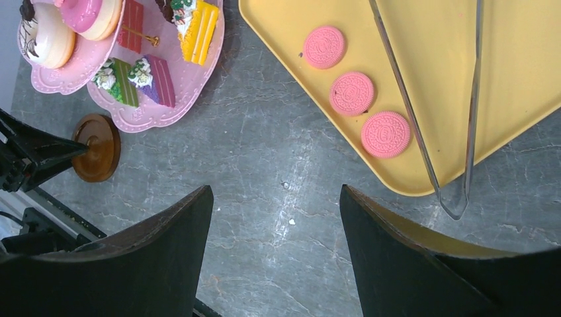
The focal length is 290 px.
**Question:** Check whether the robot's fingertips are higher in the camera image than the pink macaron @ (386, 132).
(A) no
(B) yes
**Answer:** A

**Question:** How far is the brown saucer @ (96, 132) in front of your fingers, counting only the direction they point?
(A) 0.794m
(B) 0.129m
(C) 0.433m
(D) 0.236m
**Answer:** D

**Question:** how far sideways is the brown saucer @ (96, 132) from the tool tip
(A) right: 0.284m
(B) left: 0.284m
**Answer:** B

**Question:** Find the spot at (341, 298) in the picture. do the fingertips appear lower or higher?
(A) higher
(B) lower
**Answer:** A

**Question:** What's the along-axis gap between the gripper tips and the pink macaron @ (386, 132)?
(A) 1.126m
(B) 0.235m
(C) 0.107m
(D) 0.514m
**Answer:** C

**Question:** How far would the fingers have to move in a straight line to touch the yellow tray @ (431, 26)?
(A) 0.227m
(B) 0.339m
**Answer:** A

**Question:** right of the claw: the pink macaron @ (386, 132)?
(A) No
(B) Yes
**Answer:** B

